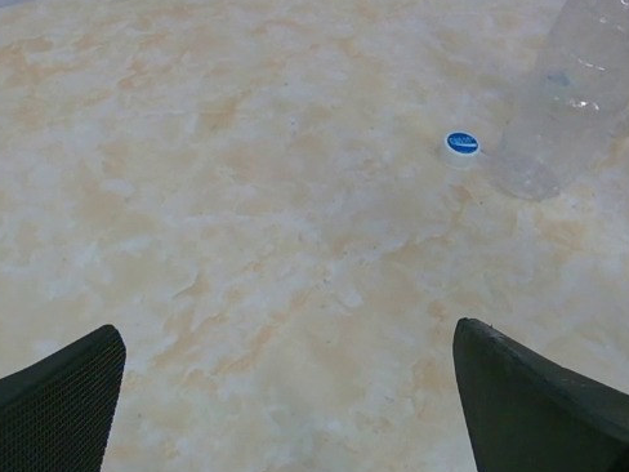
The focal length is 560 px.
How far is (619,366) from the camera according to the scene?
0.349 m

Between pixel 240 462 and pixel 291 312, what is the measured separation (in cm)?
9.8

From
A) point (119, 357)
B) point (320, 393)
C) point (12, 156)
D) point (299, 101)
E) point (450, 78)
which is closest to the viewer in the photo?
point (119, 357)

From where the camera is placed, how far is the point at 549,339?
35.7 cm

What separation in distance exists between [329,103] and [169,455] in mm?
322

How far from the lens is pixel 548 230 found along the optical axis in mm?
419

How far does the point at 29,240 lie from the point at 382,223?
0.245m

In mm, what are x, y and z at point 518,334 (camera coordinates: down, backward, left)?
(63, -356, -129)

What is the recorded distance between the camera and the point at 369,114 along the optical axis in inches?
19.20

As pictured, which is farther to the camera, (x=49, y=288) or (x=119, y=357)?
(x=49, y=288)

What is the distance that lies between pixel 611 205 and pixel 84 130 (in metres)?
0.419

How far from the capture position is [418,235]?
0.402 meters

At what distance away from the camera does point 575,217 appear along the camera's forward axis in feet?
1.410

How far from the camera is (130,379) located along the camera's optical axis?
31.0 cm

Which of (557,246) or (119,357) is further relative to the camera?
(557,246)

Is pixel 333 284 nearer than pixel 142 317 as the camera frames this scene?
No

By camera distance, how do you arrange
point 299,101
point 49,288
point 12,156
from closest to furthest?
point 49,288, point 12,156, point 299,101

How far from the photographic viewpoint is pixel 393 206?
41.8 cm

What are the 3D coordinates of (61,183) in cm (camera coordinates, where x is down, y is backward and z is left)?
(-3.8, -40.2, 18.6)

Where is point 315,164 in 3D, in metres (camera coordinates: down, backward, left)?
(-0.055, -0.439, 0.000)

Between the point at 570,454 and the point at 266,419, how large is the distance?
0.234 metres

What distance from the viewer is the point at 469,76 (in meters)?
0.539

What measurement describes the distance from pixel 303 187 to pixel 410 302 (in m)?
0.121
